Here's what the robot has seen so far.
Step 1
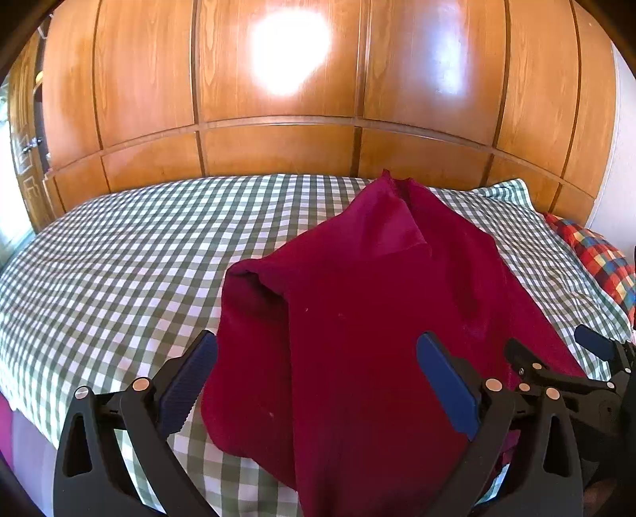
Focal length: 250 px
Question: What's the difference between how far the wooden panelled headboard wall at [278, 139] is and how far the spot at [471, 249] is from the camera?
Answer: 18.5 centimetres.

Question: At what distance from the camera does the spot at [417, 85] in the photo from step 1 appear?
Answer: 40.7 centimetres.

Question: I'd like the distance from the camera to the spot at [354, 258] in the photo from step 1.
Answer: 29.2 centimetres.

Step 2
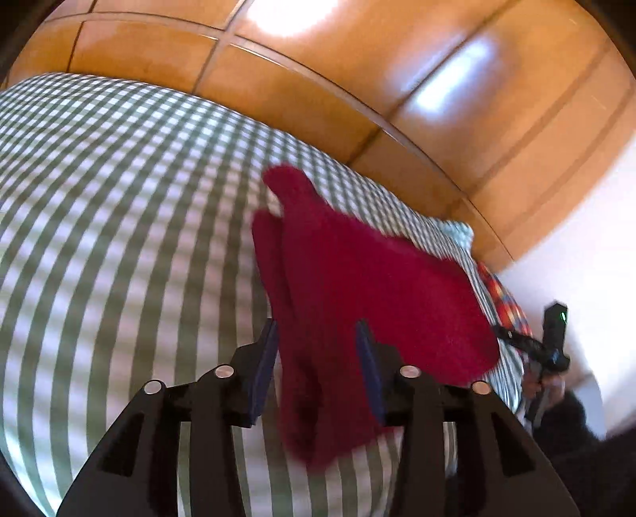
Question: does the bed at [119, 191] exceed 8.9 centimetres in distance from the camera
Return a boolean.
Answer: True

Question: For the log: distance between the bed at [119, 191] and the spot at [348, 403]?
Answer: 23.1 centimetres.

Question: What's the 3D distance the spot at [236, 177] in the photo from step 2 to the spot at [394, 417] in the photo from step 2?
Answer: 24.0 centimetres.

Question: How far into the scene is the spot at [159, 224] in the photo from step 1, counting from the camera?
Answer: 35.3 centimetres.

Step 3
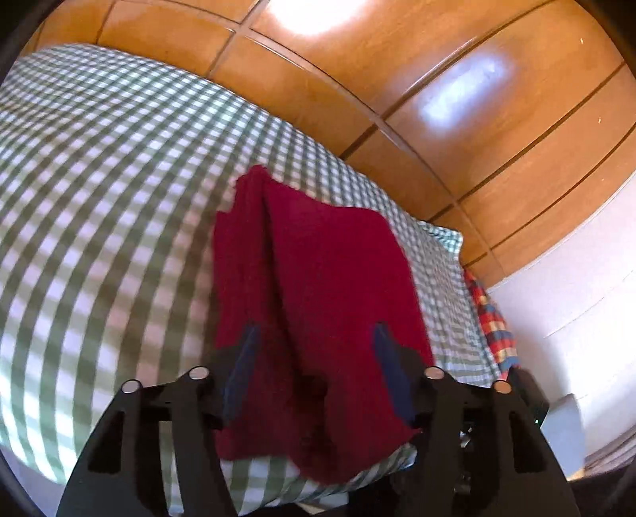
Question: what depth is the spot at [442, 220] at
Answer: 74.1 centimetres.

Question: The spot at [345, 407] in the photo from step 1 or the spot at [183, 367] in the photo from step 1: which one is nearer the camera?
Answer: The spot at [183, 367] in the photo from step 1.

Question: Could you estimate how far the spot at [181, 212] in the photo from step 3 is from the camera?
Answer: 18.8 centimetres.

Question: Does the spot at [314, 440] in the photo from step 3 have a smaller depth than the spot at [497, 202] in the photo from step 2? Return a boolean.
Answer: True

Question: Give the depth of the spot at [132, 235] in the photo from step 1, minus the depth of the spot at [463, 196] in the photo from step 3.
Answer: -32.9 centimetres.

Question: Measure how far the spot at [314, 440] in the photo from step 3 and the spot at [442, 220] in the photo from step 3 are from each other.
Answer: 78.2 centimetres.

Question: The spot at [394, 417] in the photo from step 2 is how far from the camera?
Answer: 6.3 centimetres.

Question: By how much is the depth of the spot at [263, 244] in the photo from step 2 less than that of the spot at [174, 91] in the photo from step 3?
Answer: 6.0 centimetres.

